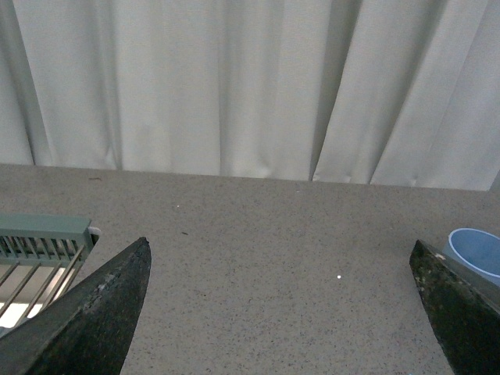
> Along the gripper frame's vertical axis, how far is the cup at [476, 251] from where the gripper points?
19.2cm down
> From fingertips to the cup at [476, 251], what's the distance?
40.7cm
